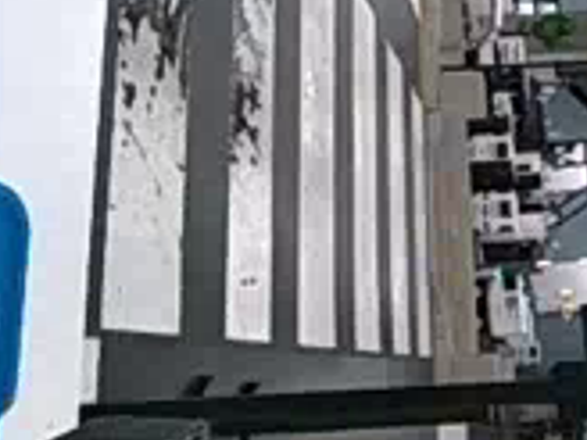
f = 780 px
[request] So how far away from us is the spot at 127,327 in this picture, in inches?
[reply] 86.7 in from the camera.
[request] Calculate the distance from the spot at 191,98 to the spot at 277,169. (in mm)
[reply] They're about 758 mm apart.
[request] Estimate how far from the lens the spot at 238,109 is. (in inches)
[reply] I'd say 117.2 in.
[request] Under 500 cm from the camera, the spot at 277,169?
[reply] Yes
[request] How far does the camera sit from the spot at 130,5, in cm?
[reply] The depth is 229.8 cm.
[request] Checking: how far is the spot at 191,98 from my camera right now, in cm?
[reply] Approximately 262.9 cm.
